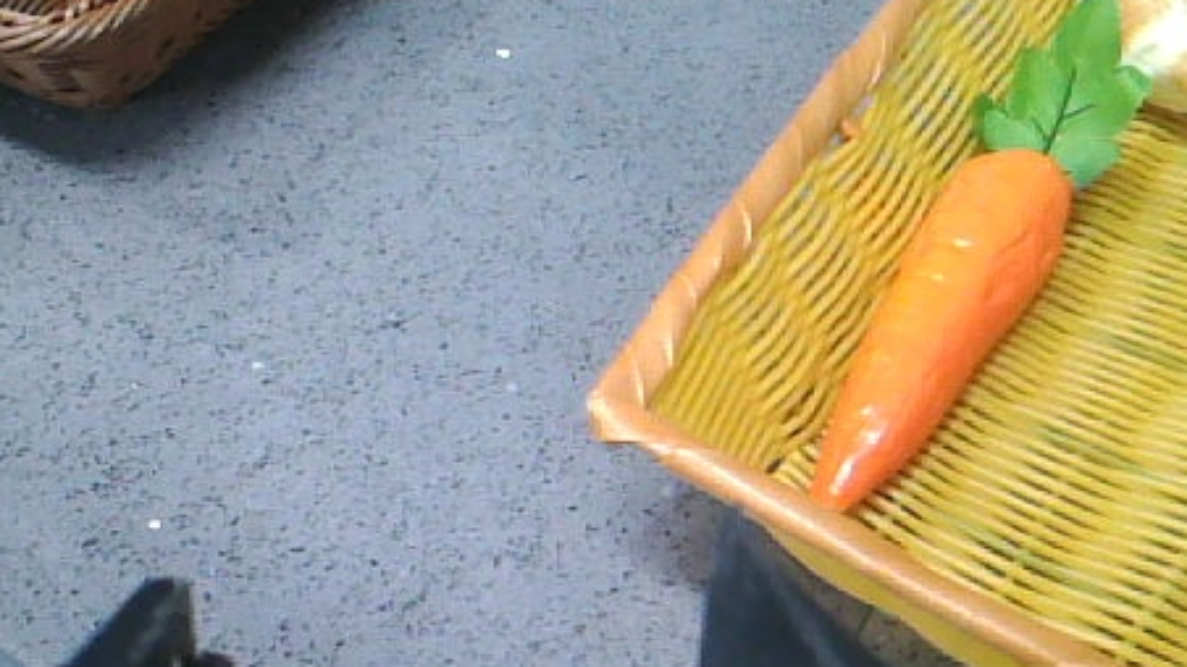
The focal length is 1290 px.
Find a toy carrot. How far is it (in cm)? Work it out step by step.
Pixel: (983, 248)
Opposite edges: (923, 224), (1039, 290)
Span in pixels = √((1039 - 923)² + (290 - 224)²) = 133 px
Actual span ≈ 3.7 cm
Depth = focal length × actual span / span in pixels = 1290 × 3.7 / 133 = 35.9 cm
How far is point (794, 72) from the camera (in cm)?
49.6
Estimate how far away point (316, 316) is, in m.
0.420
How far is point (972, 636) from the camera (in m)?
0.269
